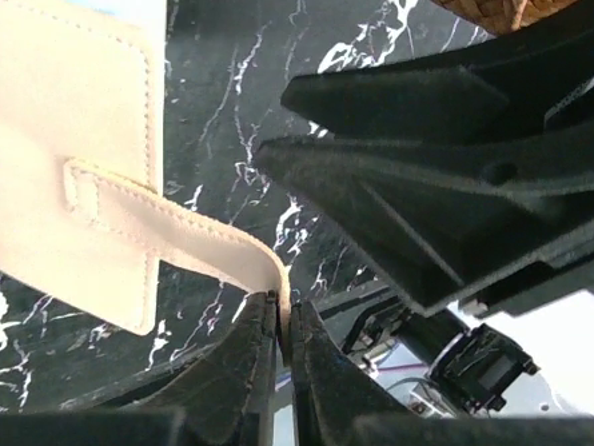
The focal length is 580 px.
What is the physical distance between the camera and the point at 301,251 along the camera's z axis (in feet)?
1.296

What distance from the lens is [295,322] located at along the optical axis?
12.1 centimetres

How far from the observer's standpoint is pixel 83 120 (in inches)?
6.07

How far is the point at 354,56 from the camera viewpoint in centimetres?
30.3

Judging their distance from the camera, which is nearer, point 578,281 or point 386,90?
point 578,281

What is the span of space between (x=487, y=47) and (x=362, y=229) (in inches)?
2.85

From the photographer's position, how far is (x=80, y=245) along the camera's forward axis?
7.17 inches

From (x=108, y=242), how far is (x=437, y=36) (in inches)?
9.76

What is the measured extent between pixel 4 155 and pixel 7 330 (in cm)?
11.6

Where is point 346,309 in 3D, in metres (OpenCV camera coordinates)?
(0.045, 0.079, 0.529)

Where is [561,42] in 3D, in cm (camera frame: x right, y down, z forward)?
(7.9, -5.4, 17.4)

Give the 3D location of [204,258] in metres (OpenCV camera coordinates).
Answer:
(-0.024, 0.009, 0.150)

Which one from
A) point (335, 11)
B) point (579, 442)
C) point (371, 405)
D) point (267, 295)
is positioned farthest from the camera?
point (335, 11)

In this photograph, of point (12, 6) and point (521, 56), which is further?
point (521, 56)

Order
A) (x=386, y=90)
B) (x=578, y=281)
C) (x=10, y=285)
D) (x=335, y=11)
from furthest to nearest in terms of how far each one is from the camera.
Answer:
(x=335, y=11) > (x=10, y=285) > (x=386, y=90) > (x=578, y=281)

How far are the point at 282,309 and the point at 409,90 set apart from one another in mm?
101

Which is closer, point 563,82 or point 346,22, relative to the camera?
point 563,82

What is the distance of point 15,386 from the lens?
0.924 feet

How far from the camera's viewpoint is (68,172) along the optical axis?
0.543 feet

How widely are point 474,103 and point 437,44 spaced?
17.0 cm

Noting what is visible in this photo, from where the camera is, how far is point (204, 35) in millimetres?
229

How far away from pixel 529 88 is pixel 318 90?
0.070 metres

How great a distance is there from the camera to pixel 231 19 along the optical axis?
23.3 cm
